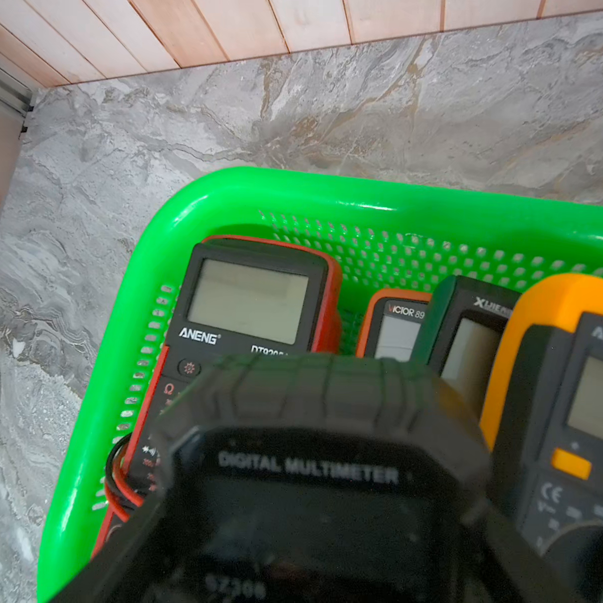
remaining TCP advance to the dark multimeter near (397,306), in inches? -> 3.9 in.
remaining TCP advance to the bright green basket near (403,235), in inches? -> 3.7 in.
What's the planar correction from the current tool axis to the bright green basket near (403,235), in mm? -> 40 mm to the right, then 41 mm up.
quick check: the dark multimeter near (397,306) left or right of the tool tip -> Right.
